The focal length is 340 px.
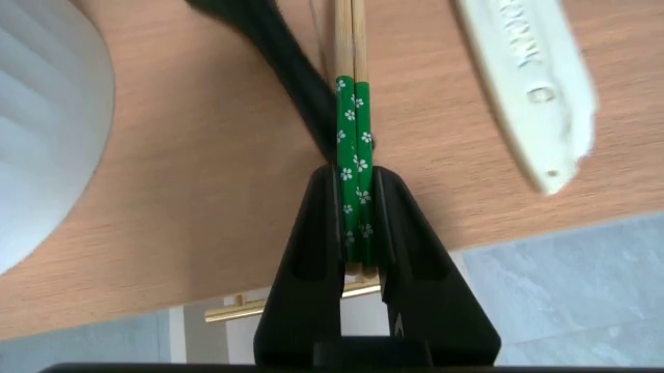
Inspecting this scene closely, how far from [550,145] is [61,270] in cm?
22.9

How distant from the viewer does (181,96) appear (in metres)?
0.174

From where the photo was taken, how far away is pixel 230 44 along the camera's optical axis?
0.178 meters

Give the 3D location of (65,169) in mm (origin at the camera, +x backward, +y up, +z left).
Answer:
(-139, 7, 110)

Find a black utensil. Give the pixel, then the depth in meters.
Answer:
(272, 52), 0.166 meters

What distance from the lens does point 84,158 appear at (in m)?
0.148

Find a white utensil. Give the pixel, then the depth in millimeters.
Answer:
[529,84], 160 millimeters

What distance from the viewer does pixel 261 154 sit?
6.50 inches

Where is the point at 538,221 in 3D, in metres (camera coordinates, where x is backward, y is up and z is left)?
(-0.148, -0.015, -0.092)

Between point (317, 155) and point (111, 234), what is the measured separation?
0.103 metres

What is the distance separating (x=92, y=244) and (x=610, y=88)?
264 mm

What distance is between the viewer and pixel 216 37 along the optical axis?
179 millimetres

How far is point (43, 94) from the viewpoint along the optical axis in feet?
0.422

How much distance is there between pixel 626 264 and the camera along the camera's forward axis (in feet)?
2.678

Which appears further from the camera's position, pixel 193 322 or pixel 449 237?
pixel 193 322

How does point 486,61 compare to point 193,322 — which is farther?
point 193,322

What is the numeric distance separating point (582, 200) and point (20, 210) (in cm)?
23.0

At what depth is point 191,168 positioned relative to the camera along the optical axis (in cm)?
16.6
